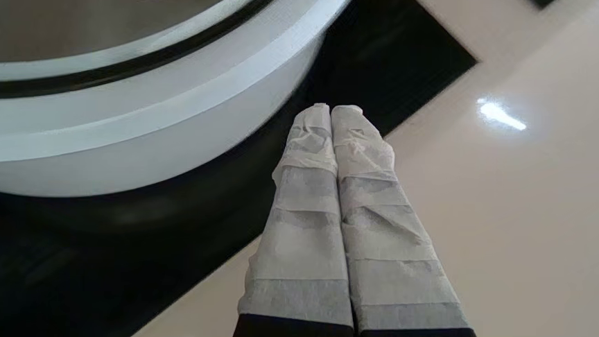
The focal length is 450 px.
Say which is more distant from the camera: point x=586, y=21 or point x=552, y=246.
Point x=586, y=21.
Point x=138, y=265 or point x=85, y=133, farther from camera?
Point x=138, y=265.
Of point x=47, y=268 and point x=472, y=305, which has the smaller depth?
Point x=47, y=268.
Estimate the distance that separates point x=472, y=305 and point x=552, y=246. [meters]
0.076m.
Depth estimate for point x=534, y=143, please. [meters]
0.348m.
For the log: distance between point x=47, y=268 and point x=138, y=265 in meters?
0.049m.
